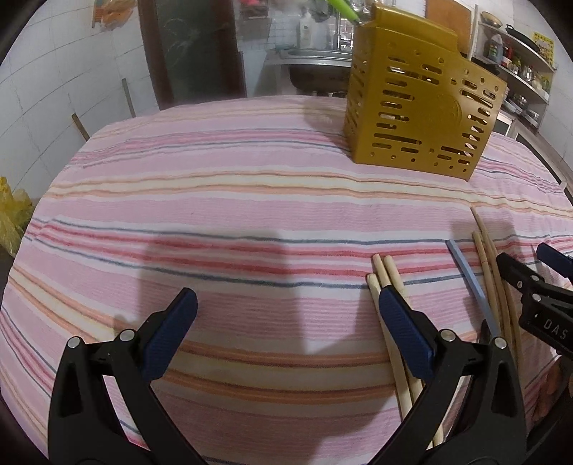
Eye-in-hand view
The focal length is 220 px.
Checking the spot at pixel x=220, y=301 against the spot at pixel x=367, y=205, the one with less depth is the spot at pixel x=220, y=301.
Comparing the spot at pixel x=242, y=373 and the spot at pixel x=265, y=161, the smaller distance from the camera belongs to the spot at pixel x=242, y=373.
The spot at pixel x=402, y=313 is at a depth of 8 cm.
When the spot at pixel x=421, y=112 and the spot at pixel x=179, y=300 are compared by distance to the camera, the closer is the spot at pixel x=179, y=300.
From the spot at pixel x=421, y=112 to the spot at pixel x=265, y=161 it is 15 cm.
